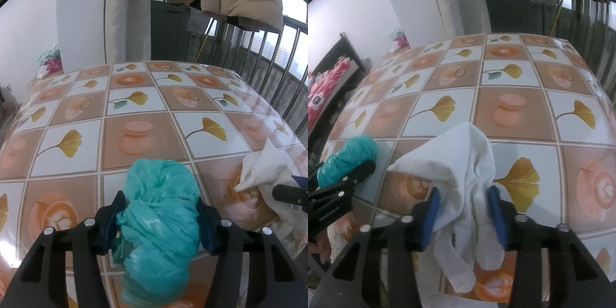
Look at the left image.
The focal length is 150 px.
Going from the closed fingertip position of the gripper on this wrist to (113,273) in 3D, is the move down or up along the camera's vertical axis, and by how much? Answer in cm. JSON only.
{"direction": "down", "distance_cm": 5.3}

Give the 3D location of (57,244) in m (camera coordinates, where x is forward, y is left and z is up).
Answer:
(0.054, 0.052, -0.048)

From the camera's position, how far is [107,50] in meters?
0.647

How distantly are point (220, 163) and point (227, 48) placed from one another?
157.6cm

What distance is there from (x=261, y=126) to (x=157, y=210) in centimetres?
26.1

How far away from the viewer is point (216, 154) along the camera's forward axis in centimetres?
16.7

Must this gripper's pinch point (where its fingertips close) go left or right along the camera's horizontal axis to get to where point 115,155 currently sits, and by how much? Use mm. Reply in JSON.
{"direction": "left", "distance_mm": 43}

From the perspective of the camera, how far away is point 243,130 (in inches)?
8.09

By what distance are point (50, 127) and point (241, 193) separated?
27.8cm

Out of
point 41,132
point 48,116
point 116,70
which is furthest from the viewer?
point 116,70

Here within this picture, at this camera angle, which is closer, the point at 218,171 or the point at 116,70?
the point at 218,171

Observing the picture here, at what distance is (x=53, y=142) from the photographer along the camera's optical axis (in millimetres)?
167

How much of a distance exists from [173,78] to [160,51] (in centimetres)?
64.9

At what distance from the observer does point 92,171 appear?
0.143 meters

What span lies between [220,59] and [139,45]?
3.434 ft

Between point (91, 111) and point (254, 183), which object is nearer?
point (254, 183)

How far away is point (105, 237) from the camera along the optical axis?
0.066 meters

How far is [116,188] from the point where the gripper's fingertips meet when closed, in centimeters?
3.7

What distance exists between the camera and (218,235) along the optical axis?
0.066 m

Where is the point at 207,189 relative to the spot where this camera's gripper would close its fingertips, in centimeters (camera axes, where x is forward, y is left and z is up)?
(0.8, -5.3, 0.4)

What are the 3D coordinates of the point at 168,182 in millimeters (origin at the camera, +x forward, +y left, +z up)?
(105, -10, -21)

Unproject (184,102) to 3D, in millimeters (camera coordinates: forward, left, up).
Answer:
(240, -53, 89)

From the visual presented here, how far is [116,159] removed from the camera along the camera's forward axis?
0.155 metres

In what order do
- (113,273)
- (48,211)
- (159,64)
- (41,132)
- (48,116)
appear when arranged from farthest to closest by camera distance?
(159,64), (48,116), (41,132), (48,211), (113,273)

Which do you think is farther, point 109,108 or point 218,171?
point 109,108

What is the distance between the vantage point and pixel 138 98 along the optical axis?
0.241 metres
